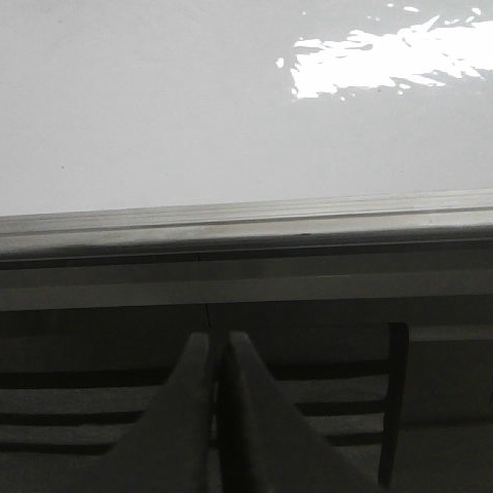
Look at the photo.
In the pointing direction, the distance still to close between the jaws and the ledge @ x=217, y=220 is 0.131 metres.
The lateral shift required before the jaws line up with the ledge @ x=217, y=220 is 0.002 metres to the right.
